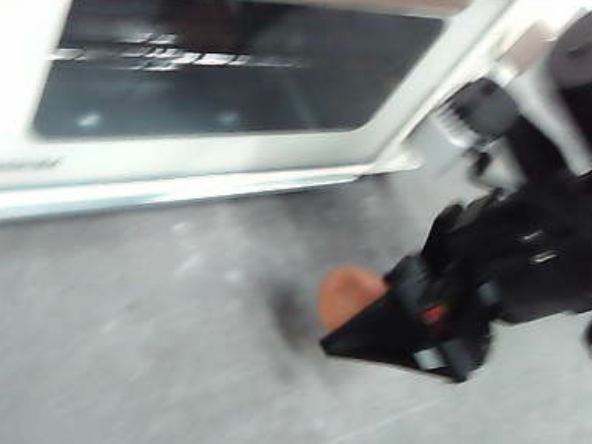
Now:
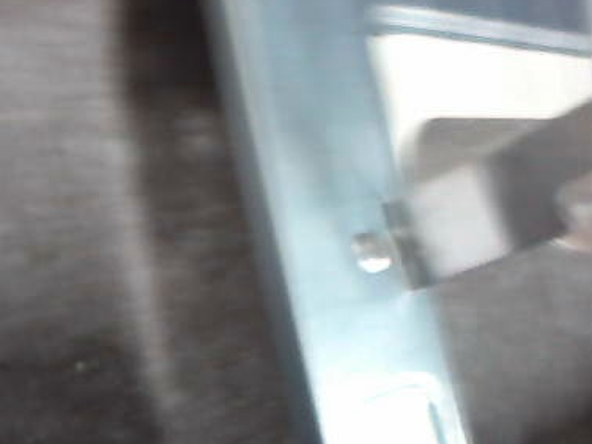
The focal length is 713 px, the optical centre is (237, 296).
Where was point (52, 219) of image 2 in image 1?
out of view
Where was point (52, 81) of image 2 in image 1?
out of view
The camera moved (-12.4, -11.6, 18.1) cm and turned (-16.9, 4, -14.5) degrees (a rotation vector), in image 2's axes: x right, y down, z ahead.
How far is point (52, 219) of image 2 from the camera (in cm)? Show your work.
In image 1: out of view, so can't triangulate
Estimated depth ≈ 12.8 cm
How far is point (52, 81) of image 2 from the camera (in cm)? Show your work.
In image 1: out of view, so can't triangulate
Estimated depth ≈ 13.3 cm
